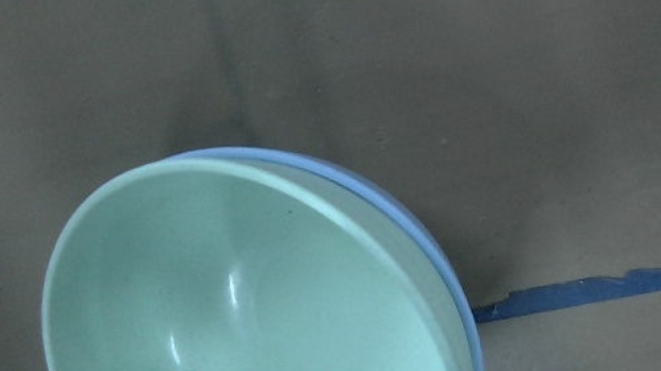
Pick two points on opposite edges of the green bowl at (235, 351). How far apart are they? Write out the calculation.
Actual size ≈ 13.2 cm
Opposite edges: (44, 342), (479, 342)
Size in pixels = 479 - 44 = 435 px
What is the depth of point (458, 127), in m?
0.21
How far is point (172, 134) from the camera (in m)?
0.23
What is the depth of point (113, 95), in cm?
22.4
